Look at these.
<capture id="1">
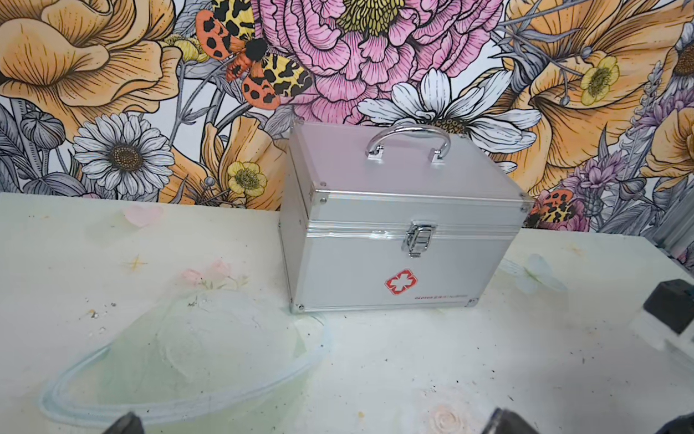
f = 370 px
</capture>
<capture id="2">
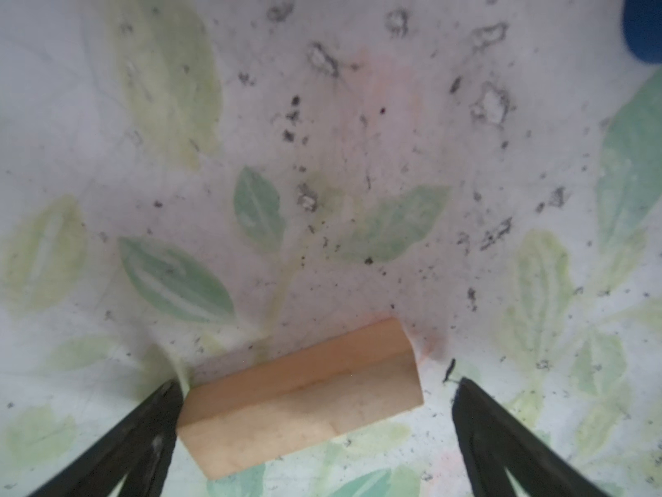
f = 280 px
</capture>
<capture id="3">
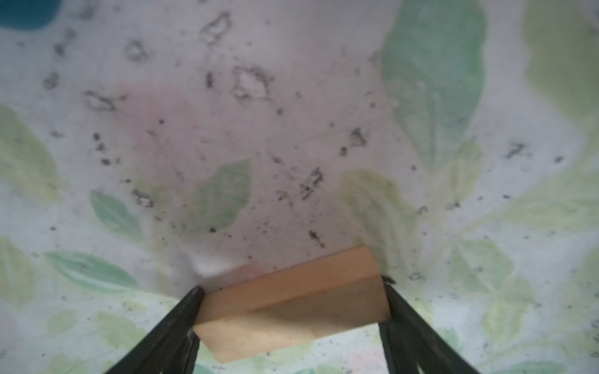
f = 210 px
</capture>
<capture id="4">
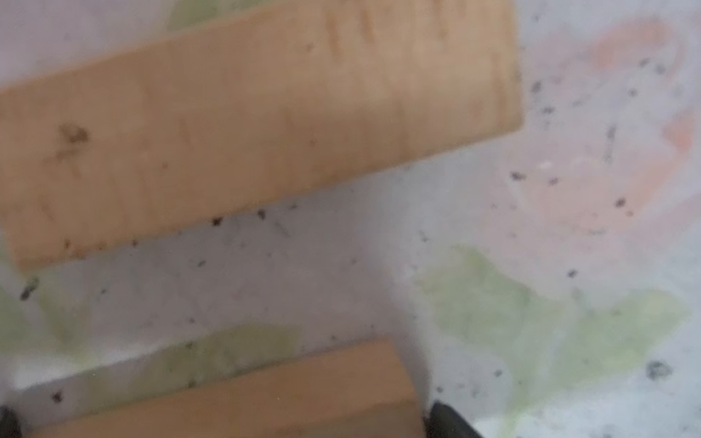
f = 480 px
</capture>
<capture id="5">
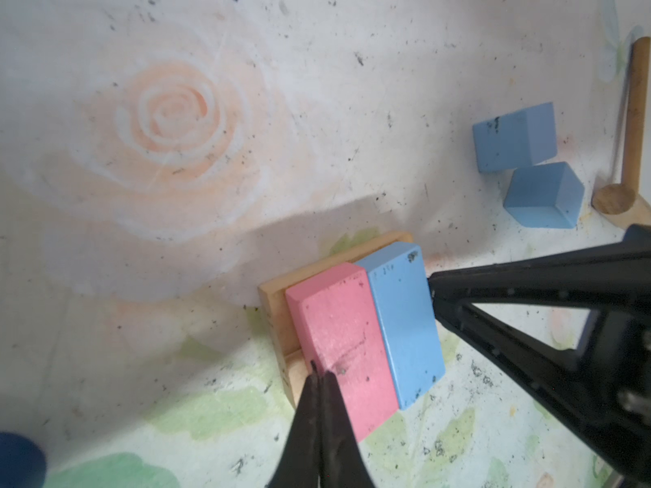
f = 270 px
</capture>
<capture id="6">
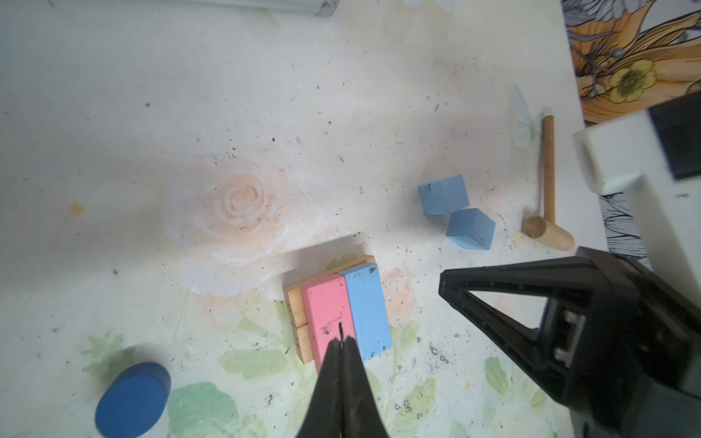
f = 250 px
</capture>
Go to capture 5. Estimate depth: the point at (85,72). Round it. About 0.08 meters from the camera.
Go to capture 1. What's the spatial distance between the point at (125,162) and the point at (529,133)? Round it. Close to 0.61 meters.
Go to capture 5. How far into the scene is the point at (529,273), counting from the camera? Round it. Depth: 0.10 meters.
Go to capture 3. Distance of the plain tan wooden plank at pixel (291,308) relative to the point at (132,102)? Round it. Roughly 0.08 meters.
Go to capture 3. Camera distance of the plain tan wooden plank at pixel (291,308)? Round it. Estimated at 0.08 meters.
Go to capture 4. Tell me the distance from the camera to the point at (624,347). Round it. 0.12 meters, roughly.
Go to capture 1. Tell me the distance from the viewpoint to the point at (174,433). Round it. 0.31 meters from the camera.
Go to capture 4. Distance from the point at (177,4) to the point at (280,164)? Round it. That's roughly 0.03 meters.
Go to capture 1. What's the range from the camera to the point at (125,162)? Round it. I'd estimate 0.51 meters.
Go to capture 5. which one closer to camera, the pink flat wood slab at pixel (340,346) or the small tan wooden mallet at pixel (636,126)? The nearer one is the pink flat wood slab.
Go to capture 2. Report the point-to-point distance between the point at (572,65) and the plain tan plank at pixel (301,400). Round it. 0.12 meters
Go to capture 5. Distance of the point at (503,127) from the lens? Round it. 0.16 meters or so.
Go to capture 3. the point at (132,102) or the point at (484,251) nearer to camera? The point at (132,102) sits closer.
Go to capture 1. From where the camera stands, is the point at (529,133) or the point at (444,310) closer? The closer one is the point at (444,310).
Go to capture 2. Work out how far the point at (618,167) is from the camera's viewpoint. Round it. Around 0.09 meters.
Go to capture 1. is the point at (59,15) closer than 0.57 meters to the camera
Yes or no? Yes
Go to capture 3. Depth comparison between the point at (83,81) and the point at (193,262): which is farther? Looks like the point at (193,262).
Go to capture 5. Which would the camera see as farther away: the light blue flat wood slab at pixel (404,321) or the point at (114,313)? The farther one is the light blue flat wood slab at pixel (404,321).
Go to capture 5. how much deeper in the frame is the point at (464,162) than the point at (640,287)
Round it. by 0.09 meters
